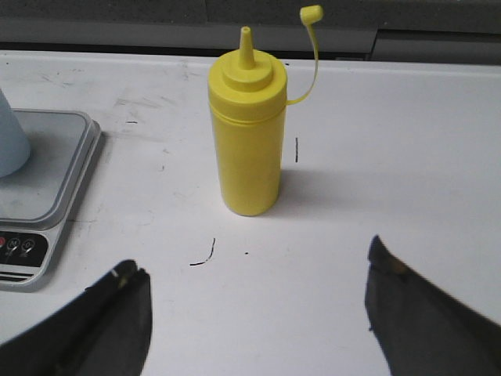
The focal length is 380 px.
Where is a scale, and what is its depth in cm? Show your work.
Location: (39, 193)
Opposite edges: (23, 286), (60, 111)
Size in pixels = √((60 - 23)² + (286 - 111)²) = 179 px
Real size ≈ 19.4 cm
Distance = focal length · real size / size in pixels = 380 · 19.4 / 179 = 41.2 cm
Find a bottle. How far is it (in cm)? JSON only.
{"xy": [247, 78], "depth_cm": 27.2}
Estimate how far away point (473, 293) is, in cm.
35.4
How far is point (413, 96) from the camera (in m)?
0.499
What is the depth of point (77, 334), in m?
0.075
